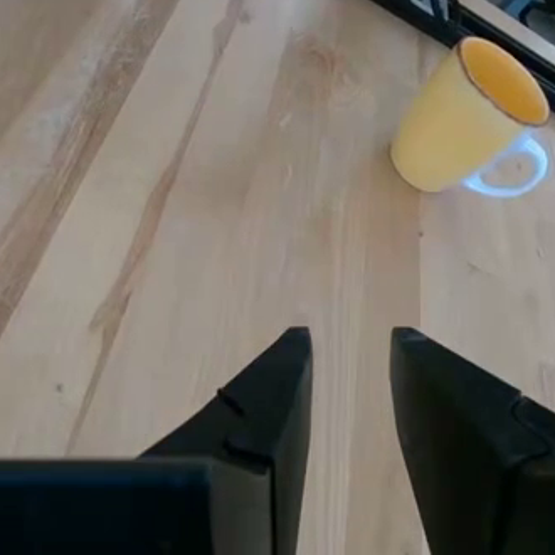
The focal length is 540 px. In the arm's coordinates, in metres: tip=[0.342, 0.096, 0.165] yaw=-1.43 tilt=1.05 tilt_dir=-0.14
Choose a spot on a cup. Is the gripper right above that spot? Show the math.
Cup: pixel (478, 110)
Going straight down, the gripper lands at: (147, 510)
Gap right in the picture ≈ 0.165 m
Gap up in the picture ≈ 0.252 m
Picture right, in the arm's axes = (cos(yaw), sin(yaw)) = (cos(-1.43), sin(-1.43)) = (0.140, -0.990)
Picture up, in the arm's axes = (-sin(yaw), cos(yaw)) = (0.990, 0.140)
Move = gap right * picture right + gap up * picture up = 0.165 * (0.140, -0.990) + 0.252 * (0.990, 0.140) = (0.273, -0.128) m
Goal = tip + move = (0.342, 0.096) + (0.273, -0.128) = (0.615, -0.032) m
Distance to move = sqrt(0.273^2 + (-0.128)^2) = 0.302 m
Lined up (within 0.02 m)? 0.302 >= 0.02, so no
